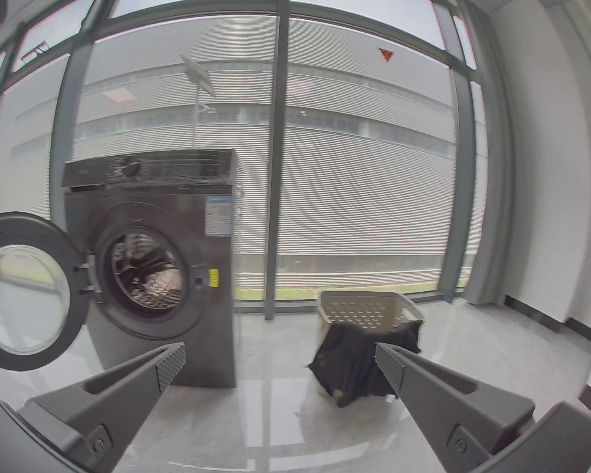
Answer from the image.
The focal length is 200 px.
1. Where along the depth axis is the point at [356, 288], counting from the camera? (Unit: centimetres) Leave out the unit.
143.7
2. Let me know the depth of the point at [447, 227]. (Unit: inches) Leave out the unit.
59.6
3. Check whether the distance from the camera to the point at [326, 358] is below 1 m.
Yes
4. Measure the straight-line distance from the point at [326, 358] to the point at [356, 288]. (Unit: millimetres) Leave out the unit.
936
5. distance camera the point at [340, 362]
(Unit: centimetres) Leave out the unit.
55.4
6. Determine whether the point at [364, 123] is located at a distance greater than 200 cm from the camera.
No
